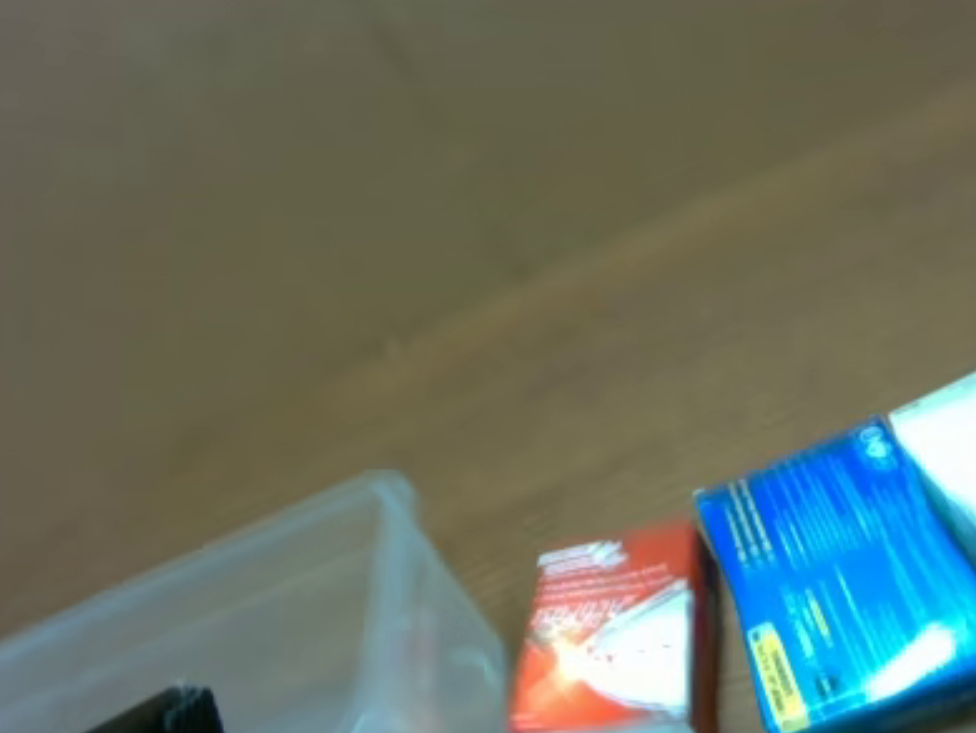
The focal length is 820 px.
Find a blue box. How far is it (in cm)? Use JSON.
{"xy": [881, 631], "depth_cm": 25.5}
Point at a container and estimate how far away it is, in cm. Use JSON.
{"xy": [312, 616], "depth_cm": 37.3}
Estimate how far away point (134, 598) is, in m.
0.362
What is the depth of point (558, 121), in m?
0.575
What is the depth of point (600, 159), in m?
0.593
